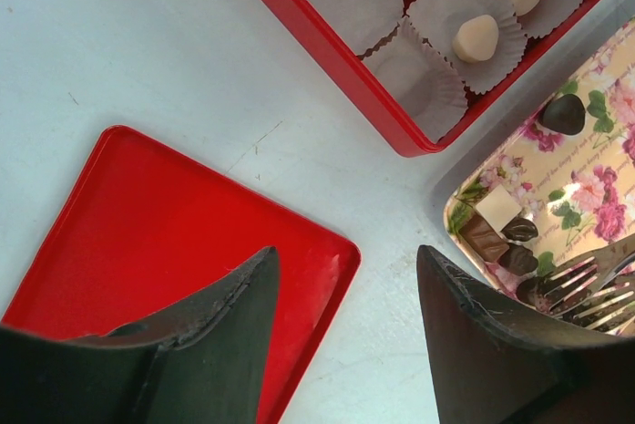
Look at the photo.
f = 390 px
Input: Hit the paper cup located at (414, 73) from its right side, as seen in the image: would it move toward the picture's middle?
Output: Yes.
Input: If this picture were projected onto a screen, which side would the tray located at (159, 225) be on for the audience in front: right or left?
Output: Left.
